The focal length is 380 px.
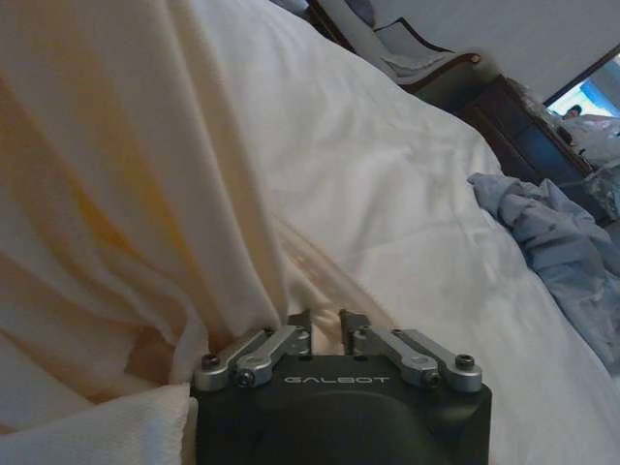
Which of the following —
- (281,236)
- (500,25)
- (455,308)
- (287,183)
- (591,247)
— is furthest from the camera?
(500,25)

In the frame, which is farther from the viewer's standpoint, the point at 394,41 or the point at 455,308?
the point at 394,41

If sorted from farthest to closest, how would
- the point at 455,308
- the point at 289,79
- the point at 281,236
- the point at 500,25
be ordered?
the point at 500,25
the point at 289,79
the point at 455,308
the point at 281,236

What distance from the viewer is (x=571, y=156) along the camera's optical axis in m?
2.285

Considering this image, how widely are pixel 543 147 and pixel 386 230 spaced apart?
2564 mm

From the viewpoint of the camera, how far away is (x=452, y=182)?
0.612m

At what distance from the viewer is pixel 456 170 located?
0.714 m

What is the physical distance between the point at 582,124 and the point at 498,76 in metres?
0.606

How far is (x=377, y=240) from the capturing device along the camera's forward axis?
294mm

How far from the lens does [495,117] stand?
2.531m

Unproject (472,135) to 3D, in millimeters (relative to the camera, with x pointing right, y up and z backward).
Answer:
(504, 304, -1144)

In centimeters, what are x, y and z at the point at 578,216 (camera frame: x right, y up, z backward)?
(58.1, 4.1, -80.1)

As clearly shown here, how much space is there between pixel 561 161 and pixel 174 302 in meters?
2.749

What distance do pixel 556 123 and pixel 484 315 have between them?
264.2 cm

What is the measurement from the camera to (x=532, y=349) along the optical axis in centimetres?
38.7

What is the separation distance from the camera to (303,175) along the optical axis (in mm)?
282

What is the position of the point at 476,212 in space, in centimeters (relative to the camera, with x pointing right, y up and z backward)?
(26.1, 3.5, -58.0)

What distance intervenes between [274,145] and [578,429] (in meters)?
0.372

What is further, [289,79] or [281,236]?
[289,79]

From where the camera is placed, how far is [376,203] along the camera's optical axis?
0.332 meters

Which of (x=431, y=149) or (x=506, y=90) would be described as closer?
(x=431, y=149)

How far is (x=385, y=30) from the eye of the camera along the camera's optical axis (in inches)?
133.38

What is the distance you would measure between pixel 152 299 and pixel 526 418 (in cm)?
30.7
